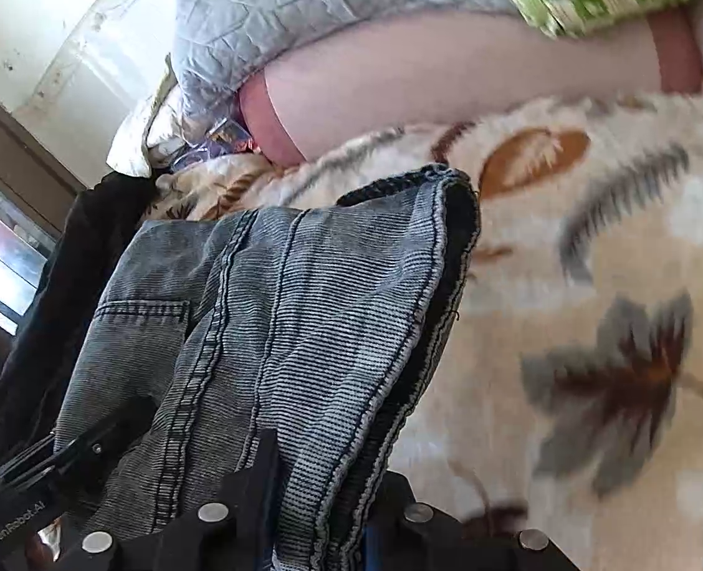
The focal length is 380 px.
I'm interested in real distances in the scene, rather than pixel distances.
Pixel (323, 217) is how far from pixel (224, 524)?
~122 mm
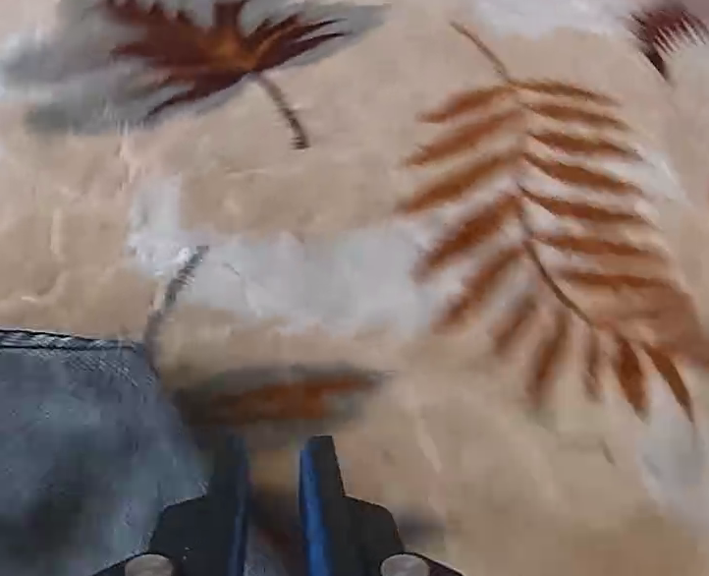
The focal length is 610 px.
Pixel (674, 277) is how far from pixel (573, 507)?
~96 mm
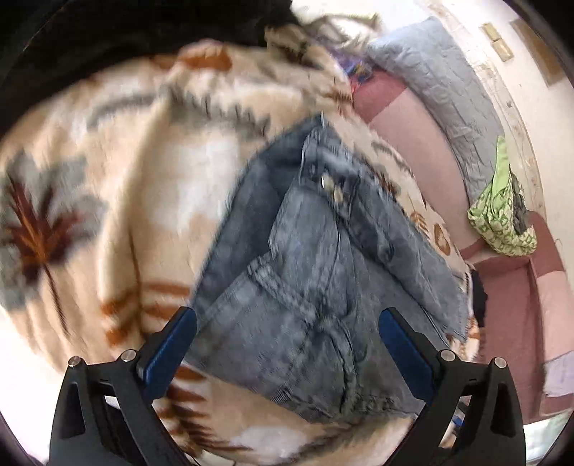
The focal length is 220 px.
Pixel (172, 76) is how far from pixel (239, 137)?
~116 mm
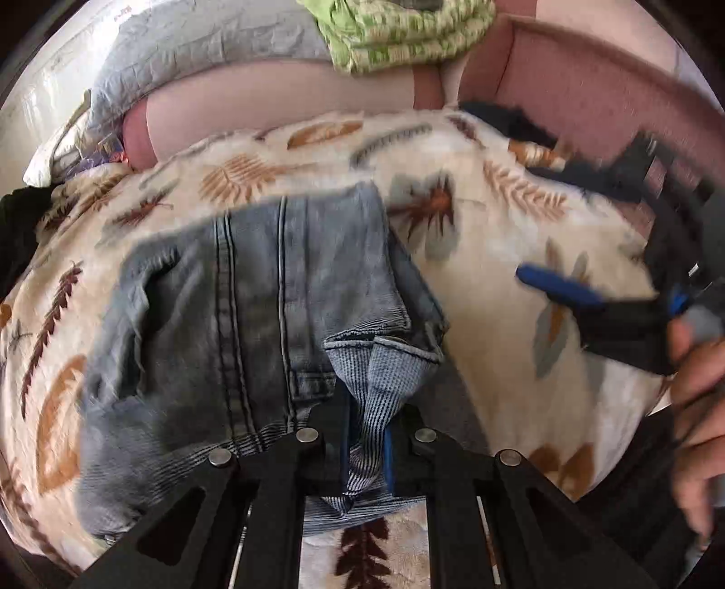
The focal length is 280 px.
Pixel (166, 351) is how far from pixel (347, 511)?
~117 mm
